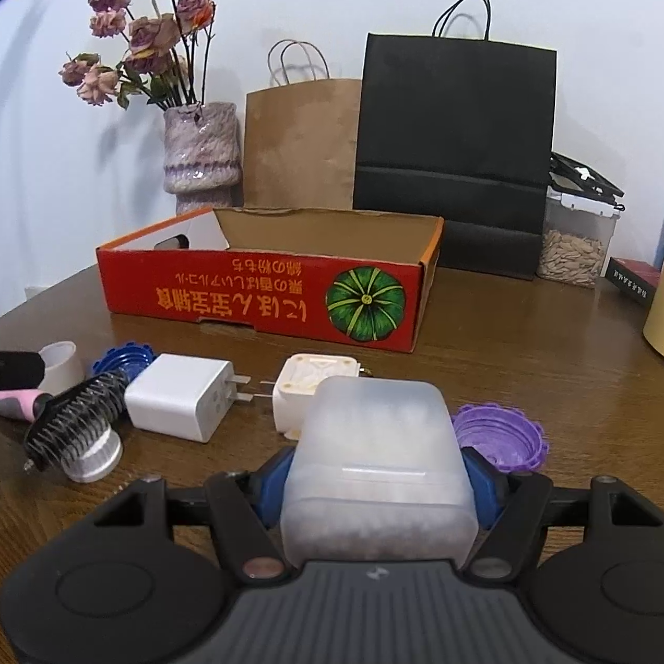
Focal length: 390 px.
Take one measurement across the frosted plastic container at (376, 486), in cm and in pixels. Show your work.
Physical size ≈ 5.3 cm
Edges: (289, 471), (465, 471)
Size in the image = 465 − 289 = 176 px
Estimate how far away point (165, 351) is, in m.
0.279
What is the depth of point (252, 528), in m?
0.069
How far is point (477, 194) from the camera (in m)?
0.450
